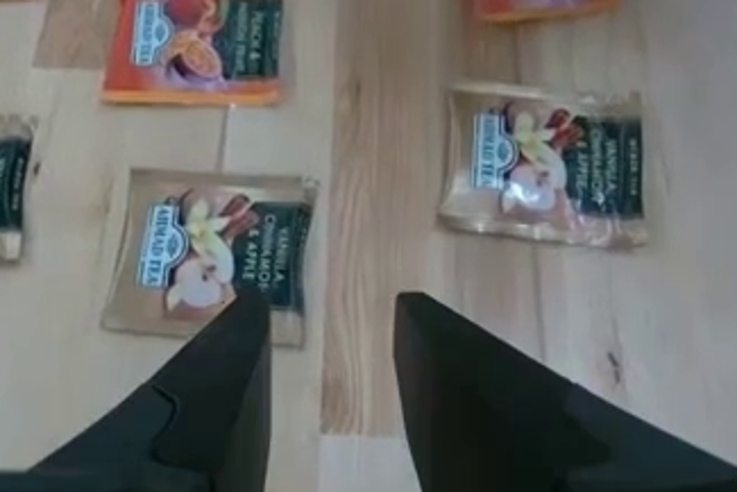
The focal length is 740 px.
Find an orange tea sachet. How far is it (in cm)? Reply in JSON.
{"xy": [198, 35], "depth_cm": 32.0}
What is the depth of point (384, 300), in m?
0.27
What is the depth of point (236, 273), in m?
0.27
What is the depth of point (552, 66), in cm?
30.8
